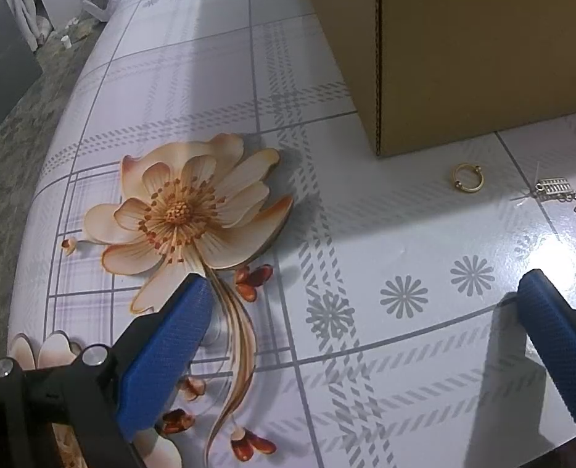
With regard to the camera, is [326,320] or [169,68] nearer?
[326,320]

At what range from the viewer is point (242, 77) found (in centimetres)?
18.4

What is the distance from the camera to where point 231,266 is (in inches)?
5.16

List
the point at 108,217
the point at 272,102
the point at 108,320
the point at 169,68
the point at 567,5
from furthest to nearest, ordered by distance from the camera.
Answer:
the point at 169,68 > the point at 272,102 > the point at 108,217 > the point at 108,320 > the point at 567,5

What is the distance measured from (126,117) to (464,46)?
16.5cm

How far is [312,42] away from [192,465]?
0.203 metres

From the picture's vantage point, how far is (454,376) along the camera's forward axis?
9.9cm

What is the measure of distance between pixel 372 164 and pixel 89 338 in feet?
0.420

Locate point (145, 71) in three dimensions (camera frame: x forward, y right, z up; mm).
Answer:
(202, -90, 92)

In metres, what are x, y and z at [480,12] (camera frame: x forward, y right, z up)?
(0.085, 0.054, 0.064)

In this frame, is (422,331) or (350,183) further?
(350,183)

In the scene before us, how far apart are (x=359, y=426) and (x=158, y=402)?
5.5 centimetres

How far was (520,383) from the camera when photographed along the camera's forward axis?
0.093 metres

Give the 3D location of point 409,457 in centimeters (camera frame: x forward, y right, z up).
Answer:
(9.1, 3.0, -6.5)

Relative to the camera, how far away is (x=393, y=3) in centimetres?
8.4

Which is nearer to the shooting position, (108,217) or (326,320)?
(326,320)

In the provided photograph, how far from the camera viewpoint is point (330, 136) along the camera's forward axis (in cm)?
15.3

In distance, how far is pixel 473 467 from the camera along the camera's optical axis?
0.278 feet

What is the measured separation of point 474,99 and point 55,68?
157.6 centimetres

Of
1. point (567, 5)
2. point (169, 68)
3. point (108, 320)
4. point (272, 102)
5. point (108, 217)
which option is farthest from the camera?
point (169, 68)

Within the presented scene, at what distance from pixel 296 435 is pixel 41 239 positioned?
0.136 m

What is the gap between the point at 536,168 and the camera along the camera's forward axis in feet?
0.415

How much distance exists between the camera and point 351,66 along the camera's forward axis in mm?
143
